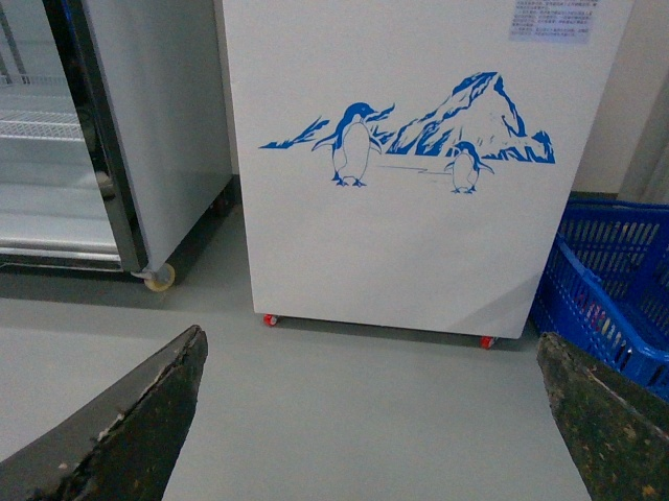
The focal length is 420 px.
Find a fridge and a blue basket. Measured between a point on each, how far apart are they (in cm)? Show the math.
Fridge: at (412, 133), depth ≈ 58.4 cm
Blue basket: at (602, 294), depth ≈ 63.8 cm
Offset across the image ≈ 38.3 cm
Depth offset = 63.8 - 58.4 = 5.4 cm
Distance = √(offset across the image² + depth offset²) = √(38.3² + 5.4²) = 38.7 cm
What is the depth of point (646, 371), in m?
0.567
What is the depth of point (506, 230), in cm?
64.3
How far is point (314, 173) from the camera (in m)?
0.635
